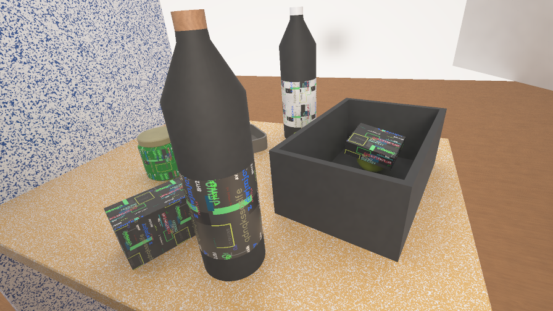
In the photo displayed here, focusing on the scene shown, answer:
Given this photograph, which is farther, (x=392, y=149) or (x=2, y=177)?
(x=2, y=177)

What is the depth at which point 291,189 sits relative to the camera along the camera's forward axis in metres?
0.422

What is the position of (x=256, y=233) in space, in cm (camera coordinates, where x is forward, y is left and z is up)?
(34.7, 2.5, -9.9)

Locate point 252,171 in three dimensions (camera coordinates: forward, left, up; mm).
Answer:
(314, 28, -18)

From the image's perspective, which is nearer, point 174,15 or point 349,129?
point 174,15

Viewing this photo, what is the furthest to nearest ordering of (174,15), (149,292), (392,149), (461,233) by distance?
1. (392,149)
2. (461,233)
3. (149,292)
4. (174,15)

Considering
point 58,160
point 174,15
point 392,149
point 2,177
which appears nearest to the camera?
point 174,15

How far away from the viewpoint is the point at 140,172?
631 millimetres

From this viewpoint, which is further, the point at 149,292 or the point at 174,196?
the point at 174,196

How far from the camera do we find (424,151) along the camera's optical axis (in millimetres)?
379

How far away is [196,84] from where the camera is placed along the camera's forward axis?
0.248 meters

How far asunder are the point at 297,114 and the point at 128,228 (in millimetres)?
453

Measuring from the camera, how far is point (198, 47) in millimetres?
250

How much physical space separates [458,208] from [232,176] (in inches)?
15.15

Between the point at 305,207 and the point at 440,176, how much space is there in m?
0.299

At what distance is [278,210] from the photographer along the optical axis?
46.2 centimetres

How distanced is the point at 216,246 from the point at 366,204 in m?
0.194

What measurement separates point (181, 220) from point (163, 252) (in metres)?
0.052

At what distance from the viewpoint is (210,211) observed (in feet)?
0.993

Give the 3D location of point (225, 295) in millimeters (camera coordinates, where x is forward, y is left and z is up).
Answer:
(338, 63, -172)

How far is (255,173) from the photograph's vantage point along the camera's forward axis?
1.073 feet

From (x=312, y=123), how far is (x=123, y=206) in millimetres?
332

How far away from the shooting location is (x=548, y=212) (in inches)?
59.86
